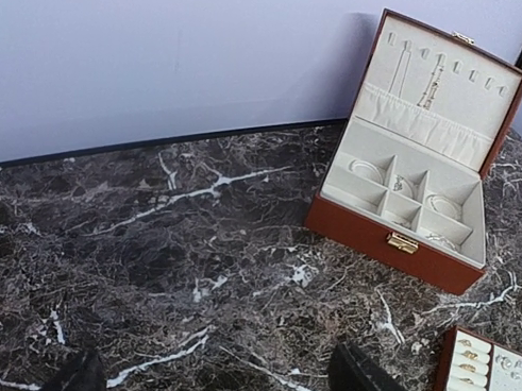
How far past the fingertips, in the pointing direction, is the box @ 400,197?
1. 17 cm
2. 62 cm
3. 119 cm
4. 32 cm

4

Estimate how far the box @ 400,197 sits to the left or right of the gripper tips.
1. right by 24 cm
2. left by 24 cm

1

